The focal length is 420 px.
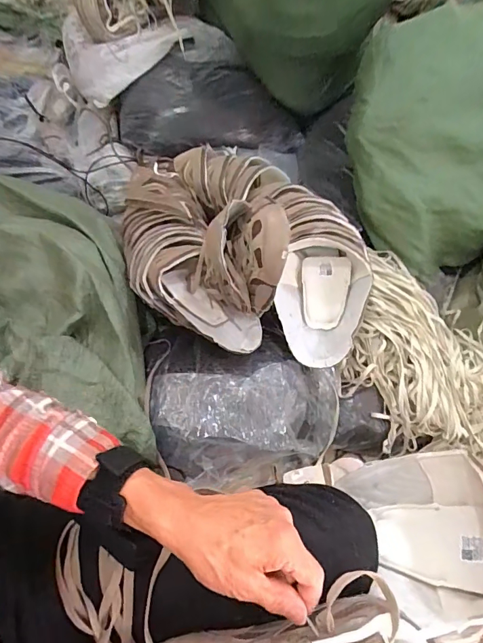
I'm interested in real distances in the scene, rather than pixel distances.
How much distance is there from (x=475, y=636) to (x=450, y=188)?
770 mm

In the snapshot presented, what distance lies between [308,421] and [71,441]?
0.507 meters

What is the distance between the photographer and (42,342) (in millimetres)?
656

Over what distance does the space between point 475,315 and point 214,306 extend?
22.76 inches

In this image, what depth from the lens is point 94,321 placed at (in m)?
0.701

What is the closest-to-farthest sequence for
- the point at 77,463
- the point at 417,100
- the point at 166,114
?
the point at 77,463 → the point at 417,100 → the point at 166,114

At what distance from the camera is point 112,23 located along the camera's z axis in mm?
1107

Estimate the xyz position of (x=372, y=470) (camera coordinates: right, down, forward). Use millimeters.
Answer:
(145, 166, 446)

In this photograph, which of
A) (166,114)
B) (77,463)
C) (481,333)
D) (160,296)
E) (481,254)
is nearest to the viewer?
(77,463)

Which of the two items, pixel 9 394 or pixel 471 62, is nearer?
pixel 9 394

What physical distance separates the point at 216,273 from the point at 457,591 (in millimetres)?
533

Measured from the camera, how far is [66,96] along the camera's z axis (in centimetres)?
120.4

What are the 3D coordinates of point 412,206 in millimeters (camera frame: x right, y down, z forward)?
(331, -217, 830)

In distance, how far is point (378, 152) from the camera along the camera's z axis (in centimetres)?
81.6

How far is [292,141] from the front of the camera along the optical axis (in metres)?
1.181

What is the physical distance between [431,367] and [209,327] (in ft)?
1.375

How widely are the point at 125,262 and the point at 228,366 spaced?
28.4cm

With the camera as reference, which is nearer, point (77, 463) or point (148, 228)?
point (77, 463)

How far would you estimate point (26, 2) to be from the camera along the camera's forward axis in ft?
5.445

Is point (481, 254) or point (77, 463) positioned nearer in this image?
point (77, 463)

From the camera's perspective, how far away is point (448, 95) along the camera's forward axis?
748 mm

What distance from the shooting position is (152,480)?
0.291m

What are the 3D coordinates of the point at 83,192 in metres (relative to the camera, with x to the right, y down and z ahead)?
(-0.375, -0.299, 1.037)
